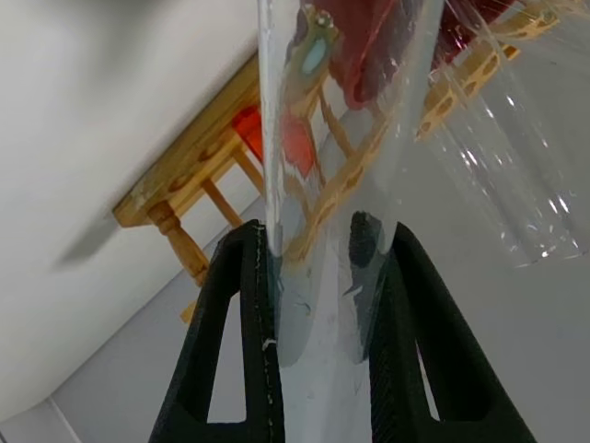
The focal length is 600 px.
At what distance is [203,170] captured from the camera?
1.226ft

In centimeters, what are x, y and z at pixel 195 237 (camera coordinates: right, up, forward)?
(-9.2, -1.5, 54.4)

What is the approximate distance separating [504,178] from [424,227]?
0.243ft

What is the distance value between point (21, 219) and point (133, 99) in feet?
0.290

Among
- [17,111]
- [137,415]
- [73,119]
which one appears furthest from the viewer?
[137,415]

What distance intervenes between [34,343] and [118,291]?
82 millimetres

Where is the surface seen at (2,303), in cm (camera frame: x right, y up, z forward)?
(-18.8, -5.2, 37.1)

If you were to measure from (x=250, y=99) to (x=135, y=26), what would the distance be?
0.102 metres

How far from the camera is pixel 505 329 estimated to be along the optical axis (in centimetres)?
49.3

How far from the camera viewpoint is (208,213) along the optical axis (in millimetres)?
511

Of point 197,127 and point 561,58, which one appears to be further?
point 561,58

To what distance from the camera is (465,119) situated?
49.7 cm

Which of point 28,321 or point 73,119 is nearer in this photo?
point 73,119

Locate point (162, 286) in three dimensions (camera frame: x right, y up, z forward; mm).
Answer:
(-140, -69, 620)

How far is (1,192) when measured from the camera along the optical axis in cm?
26.9

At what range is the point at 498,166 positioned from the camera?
19.24 inches

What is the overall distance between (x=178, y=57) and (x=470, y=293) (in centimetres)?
32.9

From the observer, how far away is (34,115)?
241mm

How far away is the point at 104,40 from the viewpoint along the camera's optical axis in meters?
0.232

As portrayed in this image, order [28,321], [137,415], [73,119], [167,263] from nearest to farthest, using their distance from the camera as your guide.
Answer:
[73,119] < [28,321] < [167,263] < [137,415]

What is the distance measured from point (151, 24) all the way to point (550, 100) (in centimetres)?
34.0

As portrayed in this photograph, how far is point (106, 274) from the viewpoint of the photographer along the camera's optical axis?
1.528 ft

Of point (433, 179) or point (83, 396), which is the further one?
point (83, 396)
